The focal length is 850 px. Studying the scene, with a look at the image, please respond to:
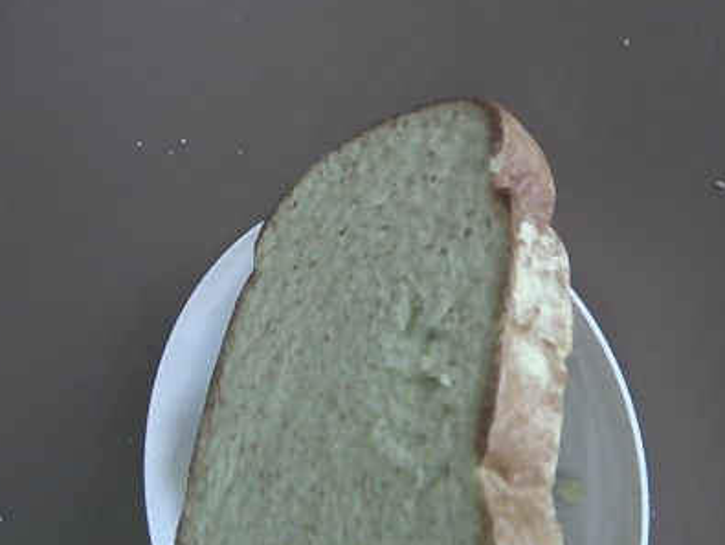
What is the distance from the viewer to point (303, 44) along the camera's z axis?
35.4 centimetres

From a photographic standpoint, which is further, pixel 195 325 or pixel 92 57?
pixel 92 57

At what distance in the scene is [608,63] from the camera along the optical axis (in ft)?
0.926

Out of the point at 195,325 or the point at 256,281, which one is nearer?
the point at 256,281

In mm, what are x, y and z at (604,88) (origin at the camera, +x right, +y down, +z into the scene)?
(83, -63, 282)

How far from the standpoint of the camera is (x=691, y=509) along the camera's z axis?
25.9cm

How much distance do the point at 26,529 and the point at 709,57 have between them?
368 mm

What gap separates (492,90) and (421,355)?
6.95 inches

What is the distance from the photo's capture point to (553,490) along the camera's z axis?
28.5cm

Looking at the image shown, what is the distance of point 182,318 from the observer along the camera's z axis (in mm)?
339

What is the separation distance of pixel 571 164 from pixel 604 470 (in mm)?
101

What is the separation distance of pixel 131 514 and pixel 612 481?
0.222m

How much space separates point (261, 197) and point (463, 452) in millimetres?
237

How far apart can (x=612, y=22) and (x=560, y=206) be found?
0.066m

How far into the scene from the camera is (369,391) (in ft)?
0.527

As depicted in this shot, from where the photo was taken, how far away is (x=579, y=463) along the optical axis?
275 mm

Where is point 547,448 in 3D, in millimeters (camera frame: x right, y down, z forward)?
(30, 29, 140)

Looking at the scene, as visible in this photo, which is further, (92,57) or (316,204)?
(92,57)

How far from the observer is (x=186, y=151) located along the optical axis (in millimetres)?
387

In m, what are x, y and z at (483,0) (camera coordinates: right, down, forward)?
(0.045, -0.102, 0.310)

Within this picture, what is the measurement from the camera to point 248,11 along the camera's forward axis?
14.70 inches

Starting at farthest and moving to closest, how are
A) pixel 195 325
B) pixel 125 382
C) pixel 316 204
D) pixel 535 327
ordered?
pixel 125 382 > pixel 195 325 > pixel 316 204 > pixel 535 327

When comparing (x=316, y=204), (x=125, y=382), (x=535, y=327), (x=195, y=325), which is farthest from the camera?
(x=125, y=382)
